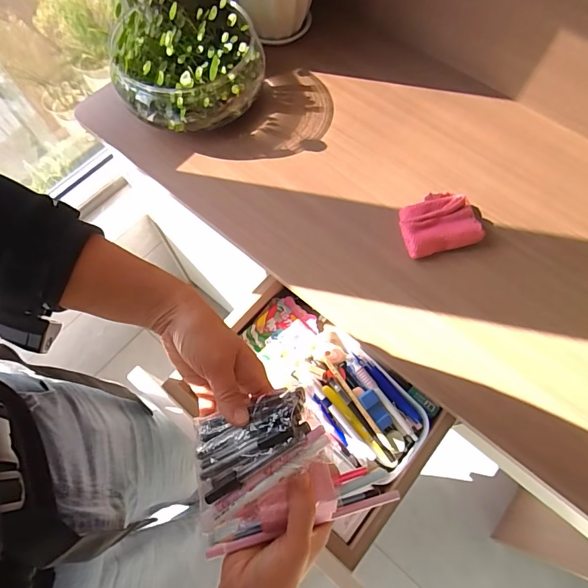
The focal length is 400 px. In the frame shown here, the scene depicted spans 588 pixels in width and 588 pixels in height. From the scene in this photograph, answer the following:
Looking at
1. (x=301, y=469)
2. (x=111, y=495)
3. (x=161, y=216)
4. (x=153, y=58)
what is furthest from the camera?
(x=161, y=216)

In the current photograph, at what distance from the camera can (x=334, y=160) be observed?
2.122 ft

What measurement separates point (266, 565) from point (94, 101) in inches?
28.97

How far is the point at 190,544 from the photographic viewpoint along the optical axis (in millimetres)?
666

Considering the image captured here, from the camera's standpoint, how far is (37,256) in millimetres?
327

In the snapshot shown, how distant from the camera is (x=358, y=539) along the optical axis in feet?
1.682

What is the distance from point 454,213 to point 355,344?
9.31 inches

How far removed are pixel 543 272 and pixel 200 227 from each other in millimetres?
774

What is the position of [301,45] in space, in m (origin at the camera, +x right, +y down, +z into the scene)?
(0.015, -0.490, 0.796)

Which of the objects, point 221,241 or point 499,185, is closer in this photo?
point 499,185

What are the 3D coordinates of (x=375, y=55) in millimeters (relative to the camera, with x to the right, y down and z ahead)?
(153, -451, 763)

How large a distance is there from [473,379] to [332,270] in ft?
0.767

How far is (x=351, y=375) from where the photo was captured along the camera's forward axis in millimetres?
602

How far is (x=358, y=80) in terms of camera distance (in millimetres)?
717

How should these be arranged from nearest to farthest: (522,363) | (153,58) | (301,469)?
(301,469) → (522,363) → (153,58)

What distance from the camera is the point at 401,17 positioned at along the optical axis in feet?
2.324

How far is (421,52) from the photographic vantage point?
28.64 inches

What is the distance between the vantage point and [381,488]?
0.533 metres

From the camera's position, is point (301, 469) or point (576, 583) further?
point (576, 583)

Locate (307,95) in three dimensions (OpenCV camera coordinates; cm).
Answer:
(2.3, -34.3, 69.8)

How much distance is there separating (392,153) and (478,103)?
19.4cm

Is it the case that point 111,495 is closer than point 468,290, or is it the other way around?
point 111,495

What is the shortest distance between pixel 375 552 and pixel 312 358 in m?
0.846
